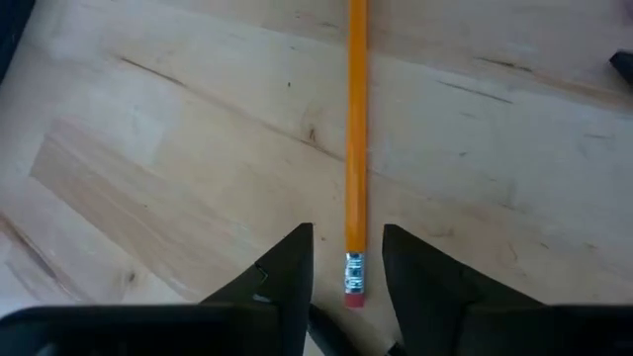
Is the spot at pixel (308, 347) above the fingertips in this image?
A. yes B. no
B.
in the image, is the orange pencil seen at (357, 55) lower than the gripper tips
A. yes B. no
B.
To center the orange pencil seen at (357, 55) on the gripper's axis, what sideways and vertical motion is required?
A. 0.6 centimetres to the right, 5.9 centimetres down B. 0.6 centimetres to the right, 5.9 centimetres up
B.
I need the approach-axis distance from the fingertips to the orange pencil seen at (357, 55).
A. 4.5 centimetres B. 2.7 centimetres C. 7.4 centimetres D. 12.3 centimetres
A.
